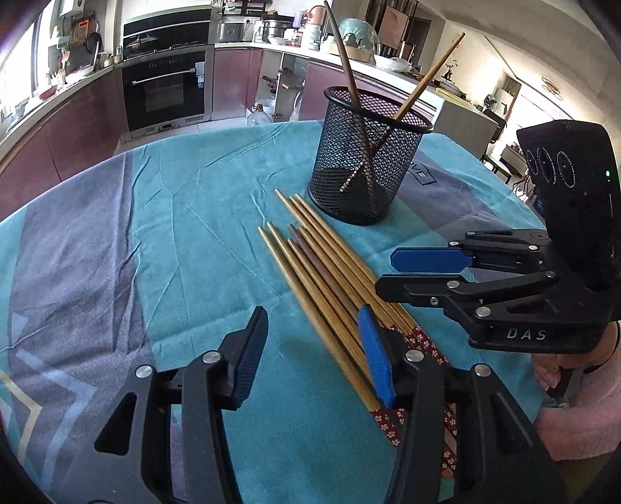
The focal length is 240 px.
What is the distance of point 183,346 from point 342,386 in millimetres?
93

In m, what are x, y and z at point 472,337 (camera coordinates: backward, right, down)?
(-0.088, 0.074, 0.041)

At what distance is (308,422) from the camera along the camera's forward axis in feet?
0.334

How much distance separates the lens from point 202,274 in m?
0.146

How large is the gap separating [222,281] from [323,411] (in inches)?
3.94

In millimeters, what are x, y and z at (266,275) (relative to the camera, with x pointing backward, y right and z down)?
(-157, -31, 17)

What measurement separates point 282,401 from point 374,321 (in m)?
0.064

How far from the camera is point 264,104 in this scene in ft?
5.617

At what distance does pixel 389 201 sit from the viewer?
20.3 centimetres

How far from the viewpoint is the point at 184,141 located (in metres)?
0.234

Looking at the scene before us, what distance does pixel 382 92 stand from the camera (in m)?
0.727

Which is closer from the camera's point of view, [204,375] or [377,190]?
[204,375]

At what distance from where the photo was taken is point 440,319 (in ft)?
0.516

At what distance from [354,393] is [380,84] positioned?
96.3 centimetres

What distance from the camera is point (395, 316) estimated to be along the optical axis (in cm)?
15.0

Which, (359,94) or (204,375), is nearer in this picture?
(204,375)

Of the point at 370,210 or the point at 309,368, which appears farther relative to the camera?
the point at 370,210

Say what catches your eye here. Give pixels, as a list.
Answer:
- black wire-mesh cylindrical cup [371, 155]
